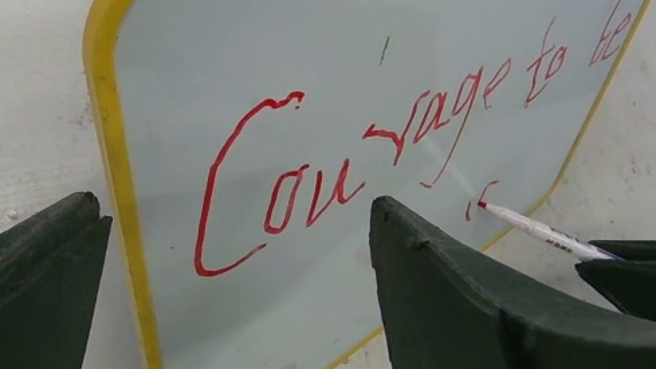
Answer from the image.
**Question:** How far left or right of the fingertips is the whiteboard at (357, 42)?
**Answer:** Right by 3.8 centimetres

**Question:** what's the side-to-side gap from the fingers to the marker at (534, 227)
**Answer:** Right by 17.2 centimetres

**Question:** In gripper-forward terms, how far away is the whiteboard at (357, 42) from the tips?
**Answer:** 6.2 centimetres

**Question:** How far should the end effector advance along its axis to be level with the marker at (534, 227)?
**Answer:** 9.9 centimetres

